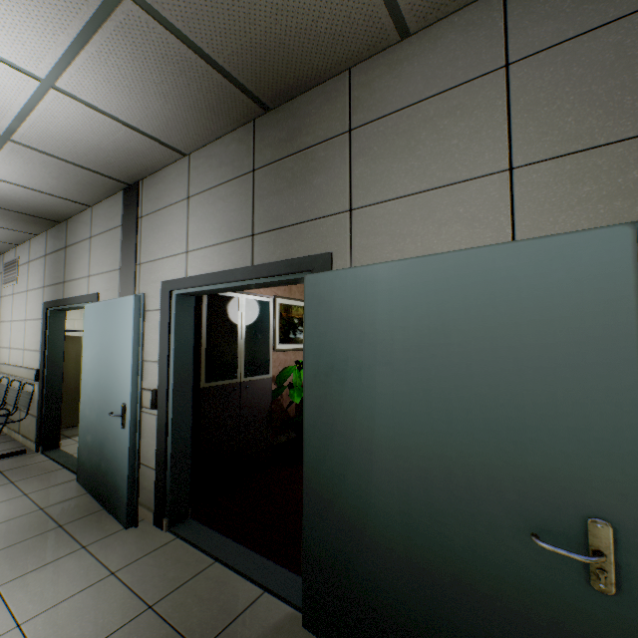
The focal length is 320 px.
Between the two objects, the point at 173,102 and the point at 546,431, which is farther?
the point at 173,102

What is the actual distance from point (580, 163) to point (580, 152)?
49 millimetres

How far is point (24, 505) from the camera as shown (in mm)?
3162

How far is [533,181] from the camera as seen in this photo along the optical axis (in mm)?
1379

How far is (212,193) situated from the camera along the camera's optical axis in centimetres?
264

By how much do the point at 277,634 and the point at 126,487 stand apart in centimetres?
176

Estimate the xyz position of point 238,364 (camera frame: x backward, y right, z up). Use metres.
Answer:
(-3.73, -0.94, -0.53)

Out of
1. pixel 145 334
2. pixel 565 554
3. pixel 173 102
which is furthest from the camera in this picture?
pixel 145 334

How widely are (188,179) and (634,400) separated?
10.5 feet

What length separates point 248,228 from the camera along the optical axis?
2.37 meters

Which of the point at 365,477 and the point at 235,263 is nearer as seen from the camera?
the point at 365,477

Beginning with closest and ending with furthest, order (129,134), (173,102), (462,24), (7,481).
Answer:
1. (462,24)
2. (173,102)
3. (129,134)
4. (7,481)

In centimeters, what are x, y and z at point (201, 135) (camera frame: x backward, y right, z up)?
(-255, -94, 147)

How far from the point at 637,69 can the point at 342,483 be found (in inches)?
85.6

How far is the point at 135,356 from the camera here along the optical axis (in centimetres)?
283

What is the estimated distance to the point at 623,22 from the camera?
1.24 metres

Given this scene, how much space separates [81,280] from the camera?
4082 mm

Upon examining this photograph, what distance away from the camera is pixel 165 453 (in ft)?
9.22

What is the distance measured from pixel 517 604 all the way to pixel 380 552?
1.88 feet

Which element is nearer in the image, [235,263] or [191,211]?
[235,263]

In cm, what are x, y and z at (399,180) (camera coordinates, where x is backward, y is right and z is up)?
(-173, 43, 75)

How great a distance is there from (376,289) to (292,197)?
3.19 ft

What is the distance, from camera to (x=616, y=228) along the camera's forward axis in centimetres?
106
